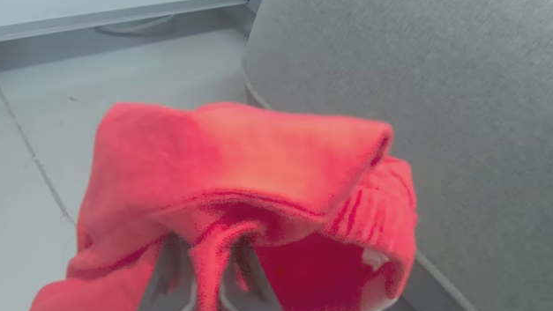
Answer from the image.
Q1. Verify: pixel (75,55) has smaller depth from the camera than pixel (285,36). Answer yes or no.
A1. no

Q2. Now determine: pixel (437,303) or pixel (546,268), which is farther from the camera?
A2. pixel (437,303)

Q3. What's the camera's distance to pixel (437,153)?
A3. ~36.4 centimetres

Q4. What's the camera depth reading for pixel (542,109)?
A4. ~31.1 centimetres

Q5. What is the depth value of pixel (498,119)?
A5. ~32.9 centimetres

